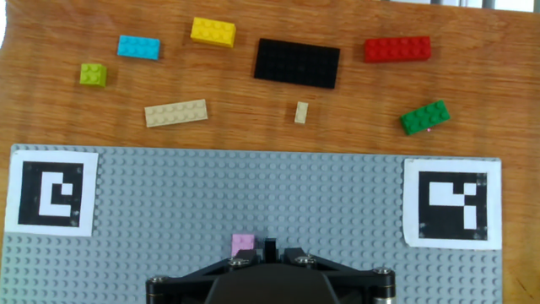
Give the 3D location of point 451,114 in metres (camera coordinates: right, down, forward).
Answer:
(0.138, -0.033, 0.295)

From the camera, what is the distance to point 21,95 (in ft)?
1.035

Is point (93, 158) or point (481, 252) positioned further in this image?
point (93, 158)

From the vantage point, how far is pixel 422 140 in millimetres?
295

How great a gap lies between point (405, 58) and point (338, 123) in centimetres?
7.0

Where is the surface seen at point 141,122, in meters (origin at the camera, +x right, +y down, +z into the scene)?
(-0.107, -0.029, 0.308)

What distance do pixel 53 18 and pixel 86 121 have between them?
0.093 metres

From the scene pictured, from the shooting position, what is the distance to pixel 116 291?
298mm

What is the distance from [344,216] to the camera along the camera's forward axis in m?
0.293

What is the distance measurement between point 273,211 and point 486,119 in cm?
17.8

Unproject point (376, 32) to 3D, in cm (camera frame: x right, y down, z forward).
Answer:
(8.2, -9.9, 30.3)

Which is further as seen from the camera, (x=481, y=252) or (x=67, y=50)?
(x=67, y=50)

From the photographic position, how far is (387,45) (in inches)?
11.46

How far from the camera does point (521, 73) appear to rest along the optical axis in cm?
29.5

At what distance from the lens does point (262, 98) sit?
0.999ft

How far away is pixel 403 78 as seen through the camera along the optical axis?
0.299 m

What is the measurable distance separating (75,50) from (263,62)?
0.515 feet

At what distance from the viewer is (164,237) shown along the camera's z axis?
0.298 meters

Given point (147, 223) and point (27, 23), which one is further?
point (27, 23)

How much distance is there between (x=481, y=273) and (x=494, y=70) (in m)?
0.155

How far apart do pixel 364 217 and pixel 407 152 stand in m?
0.060
